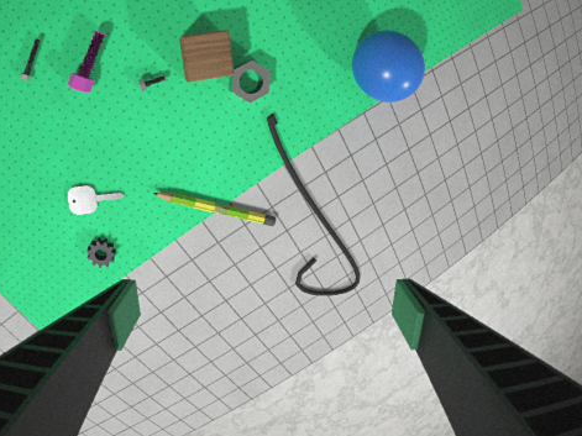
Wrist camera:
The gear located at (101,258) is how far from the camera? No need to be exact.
The gear located at (101,258) sits about 348 millimeters away.
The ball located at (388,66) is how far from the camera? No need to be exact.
The ball located at (388,66) sits about 305 millimeters away.
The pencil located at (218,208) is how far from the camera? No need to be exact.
The pencil located at (218,208) sits about 363 millimeters away.
